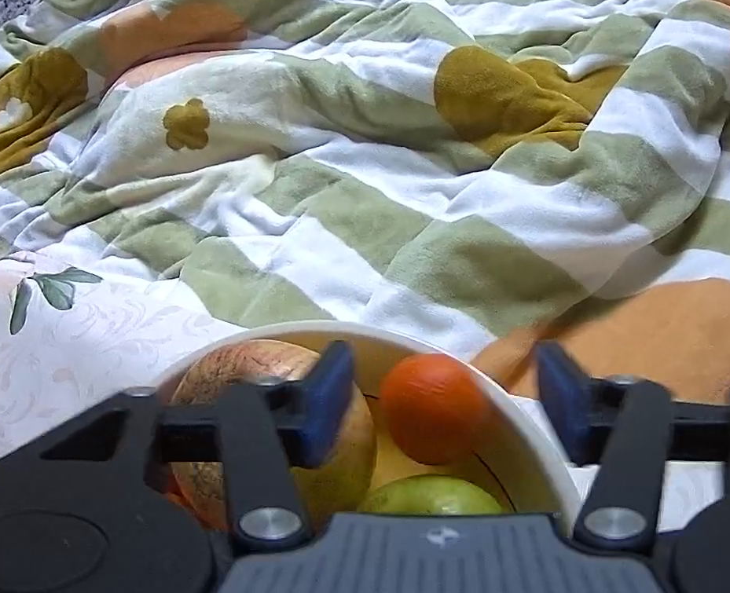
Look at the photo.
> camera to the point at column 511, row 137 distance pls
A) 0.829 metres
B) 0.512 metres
B
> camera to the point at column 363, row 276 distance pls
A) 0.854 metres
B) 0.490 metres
B
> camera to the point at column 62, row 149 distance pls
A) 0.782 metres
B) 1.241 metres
A
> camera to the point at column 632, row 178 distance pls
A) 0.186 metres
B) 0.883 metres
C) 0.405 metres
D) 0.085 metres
C
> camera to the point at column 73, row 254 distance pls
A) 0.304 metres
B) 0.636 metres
B
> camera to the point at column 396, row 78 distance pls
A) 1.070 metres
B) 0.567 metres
B
